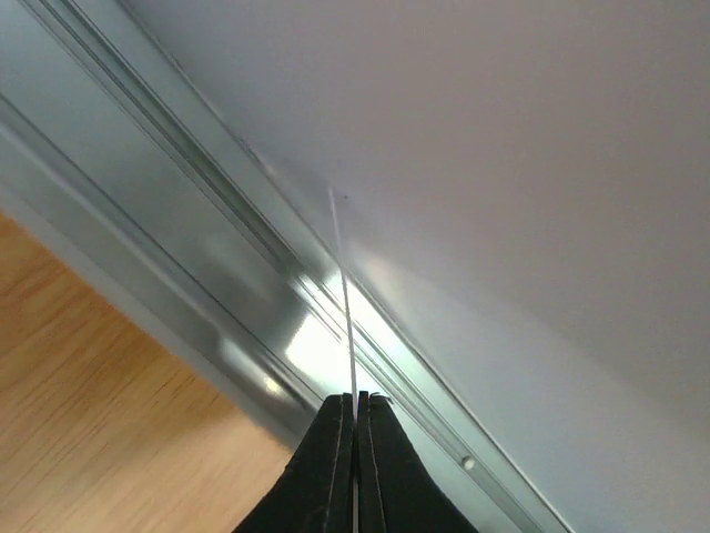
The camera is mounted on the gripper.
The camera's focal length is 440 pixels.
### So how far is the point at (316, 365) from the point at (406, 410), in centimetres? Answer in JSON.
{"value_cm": 4.9}

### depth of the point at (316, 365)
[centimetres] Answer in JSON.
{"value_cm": 15.8}

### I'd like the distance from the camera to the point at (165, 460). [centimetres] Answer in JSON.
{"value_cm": 9.7}

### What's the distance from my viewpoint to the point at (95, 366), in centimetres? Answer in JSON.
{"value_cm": 8.7}

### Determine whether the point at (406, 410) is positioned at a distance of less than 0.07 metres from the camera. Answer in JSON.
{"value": false}

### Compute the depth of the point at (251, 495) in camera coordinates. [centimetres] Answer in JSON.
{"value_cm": 10.7}

